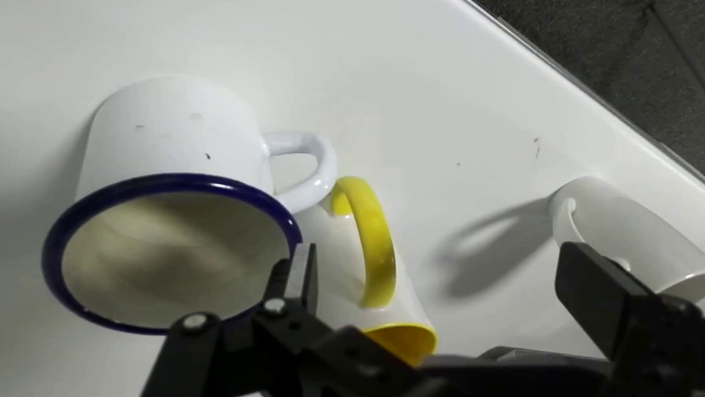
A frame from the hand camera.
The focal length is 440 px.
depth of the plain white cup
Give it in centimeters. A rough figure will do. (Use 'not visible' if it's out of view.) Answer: 29 centimetres
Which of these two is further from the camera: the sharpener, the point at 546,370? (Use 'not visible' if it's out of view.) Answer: not visible
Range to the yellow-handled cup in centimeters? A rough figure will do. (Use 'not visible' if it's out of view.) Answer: 23 centimetres
